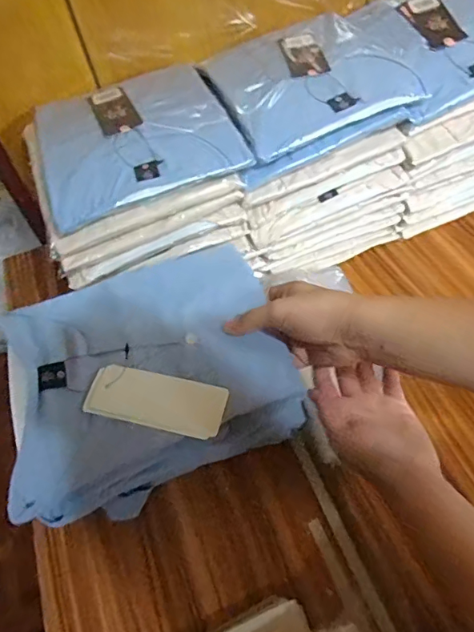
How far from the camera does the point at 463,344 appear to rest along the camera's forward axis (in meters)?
0.366

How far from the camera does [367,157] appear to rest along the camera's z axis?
1.902 ft

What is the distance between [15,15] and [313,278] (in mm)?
468

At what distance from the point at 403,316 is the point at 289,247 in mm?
274

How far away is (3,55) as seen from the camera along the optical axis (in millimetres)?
595

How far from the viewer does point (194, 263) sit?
540 millimetres

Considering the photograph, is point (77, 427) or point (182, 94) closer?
point (77, 427)

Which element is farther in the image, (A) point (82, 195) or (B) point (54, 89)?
(B) point (54, 89)

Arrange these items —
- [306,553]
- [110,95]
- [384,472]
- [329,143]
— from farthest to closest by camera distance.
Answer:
[110,95] → [329,143] → [306,553] → [384,472]

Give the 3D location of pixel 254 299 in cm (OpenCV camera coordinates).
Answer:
(1.8, -1.7, 50.0)

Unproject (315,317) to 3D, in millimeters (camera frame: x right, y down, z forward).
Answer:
(68, 1, 418)

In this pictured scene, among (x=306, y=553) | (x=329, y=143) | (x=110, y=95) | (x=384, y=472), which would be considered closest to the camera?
(x=384, y=472)

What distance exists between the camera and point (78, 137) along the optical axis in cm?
54.9

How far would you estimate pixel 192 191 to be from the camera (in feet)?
1.714

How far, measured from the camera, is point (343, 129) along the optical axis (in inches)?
20.92

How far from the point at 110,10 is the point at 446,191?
1.655 feet

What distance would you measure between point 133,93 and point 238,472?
0.455 m

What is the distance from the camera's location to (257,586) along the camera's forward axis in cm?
47.2

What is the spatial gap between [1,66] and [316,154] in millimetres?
397

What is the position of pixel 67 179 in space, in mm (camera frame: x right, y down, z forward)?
(-176, -143, 518)

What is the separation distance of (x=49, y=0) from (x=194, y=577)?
2.110 ft

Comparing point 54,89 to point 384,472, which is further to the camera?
point 54,89

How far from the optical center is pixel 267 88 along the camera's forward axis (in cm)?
56.9
